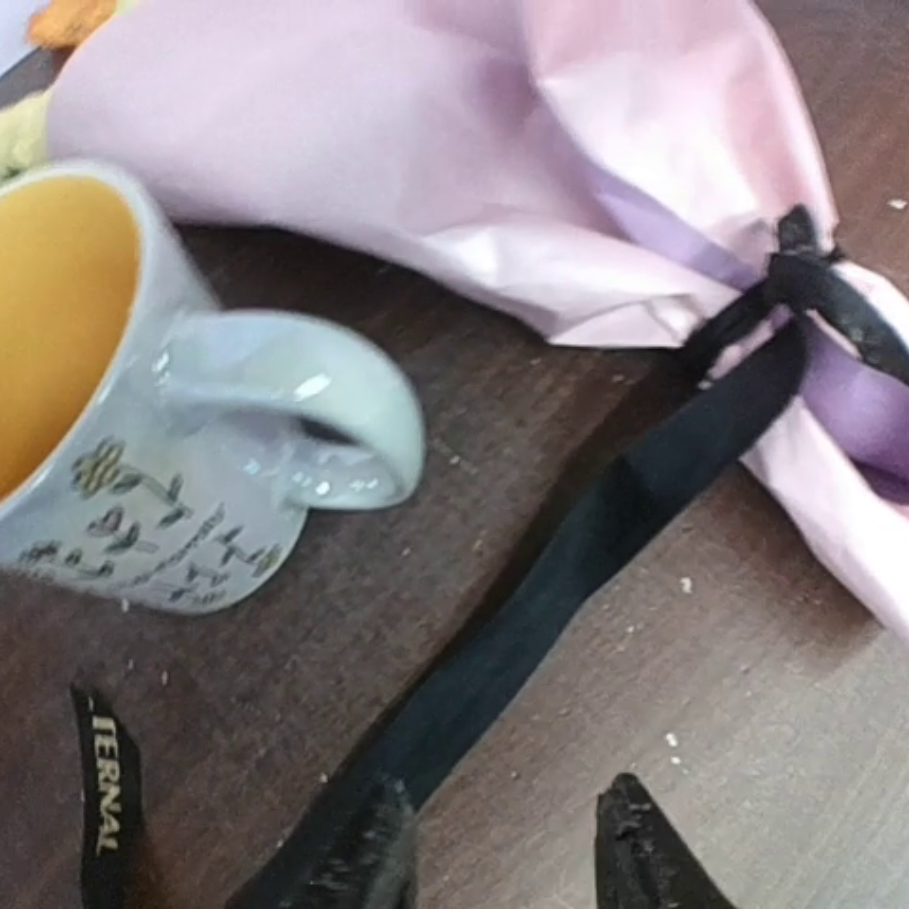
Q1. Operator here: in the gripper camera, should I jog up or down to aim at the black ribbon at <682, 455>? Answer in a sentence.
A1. To aim directly at the black ribbon at <682, 455>, the end effector must shift, in its own camera frame, up.

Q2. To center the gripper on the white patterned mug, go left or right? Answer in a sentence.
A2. The side of the gripper that the white patterned mug is on is the left.

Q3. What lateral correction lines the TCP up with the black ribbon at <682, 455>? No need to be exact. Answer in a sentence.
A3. The lateral shift required before the jaws line up with the black ribbon at <682, 455> is 5 centimetres right.

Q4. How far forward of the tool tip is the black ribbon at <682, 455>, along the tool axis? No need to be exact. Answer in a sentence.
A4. For the fingertips to be even with the black ribbon at <682, 455>, the arm must advance 10 centimetres.

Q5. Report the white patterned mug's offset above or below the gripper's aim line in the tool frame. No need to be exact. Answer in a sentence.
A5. In the end effector frame, the vertical misalignment between the approach axis and the white patterned mug is 6 centimetres up.

